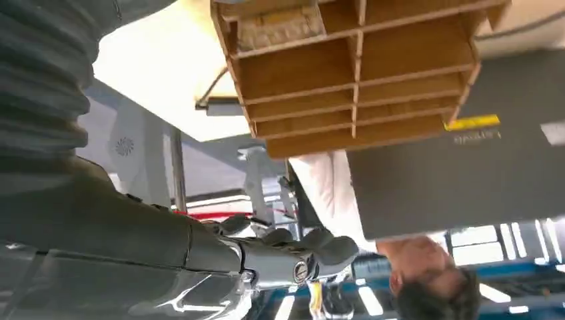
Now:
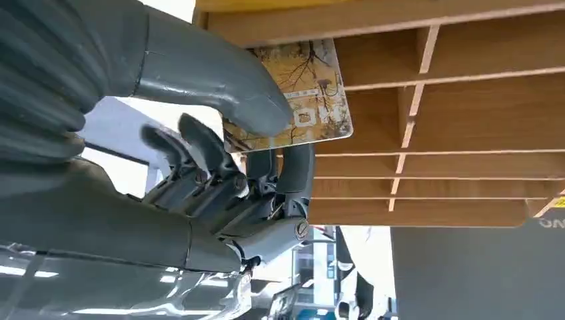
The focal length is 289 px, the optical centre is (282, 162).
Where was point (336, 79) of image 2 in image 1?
[312, 24]
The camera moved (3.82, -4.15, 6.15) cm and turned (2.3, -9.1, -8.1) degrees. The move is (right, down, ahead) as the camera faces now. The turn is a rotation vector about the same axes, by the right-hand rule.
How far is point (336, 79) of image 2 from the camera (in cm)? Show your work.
Same point in image 1: (312, 24)
Lens distortion: small
Without the rotation = (312, 24) rotated by (-2.3, 9.1, 8.1) degrees = (377, 42)
Disparity in x = 377 - 336 = 41 px
Pixels from centre = 377 - 282 = 95 px
Depth = (focal length × move right - pixels from centre × move ahead) / disparity = (289 × 3.82 - 95 × 6.15) / 41 = (1103.98 - 584.25) / 41 = 519.73 / 41 = 12.7 cm
